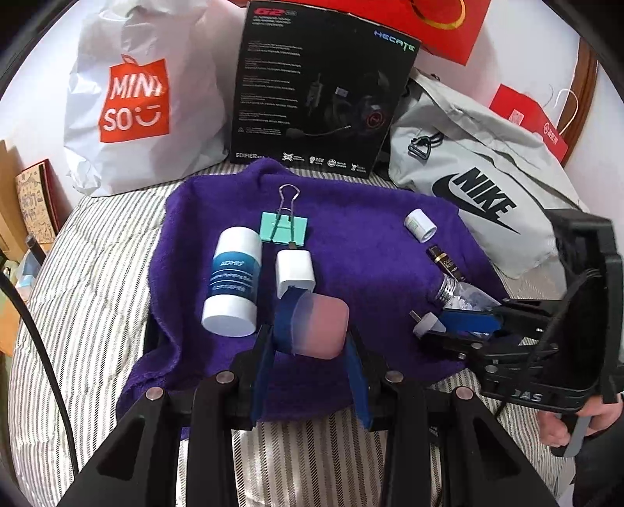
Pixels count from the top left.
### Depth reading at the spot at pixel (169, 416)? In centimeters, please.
I'd say 6.0 cm.

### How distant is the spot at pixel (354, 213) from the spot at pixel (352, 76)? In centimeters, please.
My estimate is 17.6 cm.

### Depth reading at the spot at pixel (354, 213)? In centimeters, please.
Around 26.6 cm.

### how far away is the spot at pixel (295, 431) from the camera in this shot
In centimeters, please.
Estimated at 13.1 cm.

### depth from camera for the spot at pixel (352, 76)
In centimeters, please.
Approximately 21.4 cm.

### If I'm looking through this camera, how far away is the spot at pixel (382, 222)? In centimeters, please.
Around 27.1 cm.

